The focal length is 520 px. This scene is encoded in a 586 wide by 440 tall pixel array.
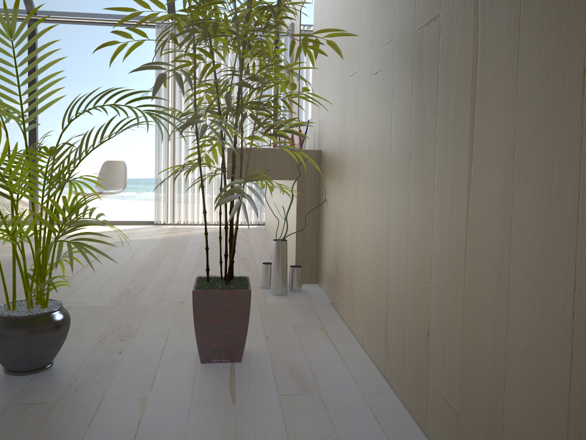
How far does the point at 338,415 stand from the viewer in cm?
149

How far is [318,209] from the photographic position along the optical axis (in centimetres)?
297

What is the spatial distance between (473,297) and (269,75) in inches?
44.5

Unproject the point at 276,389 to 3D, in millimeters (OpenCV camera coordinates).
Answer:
(-52, 527, 1649)

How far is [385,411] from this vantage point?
1.52 meters

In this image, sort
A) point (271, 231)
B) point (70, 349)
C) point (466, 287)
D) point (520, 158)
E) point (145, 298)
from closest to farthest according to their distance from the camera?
point (520, 158), point (466, 287), point (70, 349), point (145, 298), point (271, 231)

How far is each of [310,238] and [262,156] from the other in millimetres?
544

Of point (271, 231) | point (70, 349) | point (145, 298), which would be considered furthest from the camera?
point (271, 231)

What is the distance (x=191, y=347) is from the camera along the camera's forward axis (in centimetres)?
198

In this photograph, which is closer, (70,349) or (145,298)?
(70,349)

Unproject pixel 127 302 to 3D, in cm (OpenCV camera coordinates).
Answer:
(-81, 40, 257)

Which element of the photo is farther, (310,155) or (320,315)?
(310,155)

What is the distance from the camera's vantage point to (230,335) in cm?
182

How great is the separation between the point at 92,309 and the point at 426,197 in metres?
1.73

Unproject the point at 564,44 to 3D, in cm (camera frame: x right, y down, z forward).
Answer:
(43, -28, 81)

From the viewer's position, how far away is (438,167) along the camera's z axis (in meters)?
1.30

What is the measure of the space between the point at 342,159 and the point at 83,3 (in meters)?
14.6

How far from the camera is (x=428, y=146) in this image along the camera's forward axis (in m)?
1.37

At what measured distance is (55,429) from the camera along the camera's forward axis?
1384mm

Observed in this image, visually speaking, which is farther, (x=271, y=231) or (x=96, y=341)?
(x=271, y=231)

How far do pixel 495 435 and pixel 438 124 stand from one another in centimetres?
71

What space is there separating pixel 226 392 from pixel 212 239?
3026 mm

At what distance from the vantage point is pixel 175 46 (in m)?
5.12
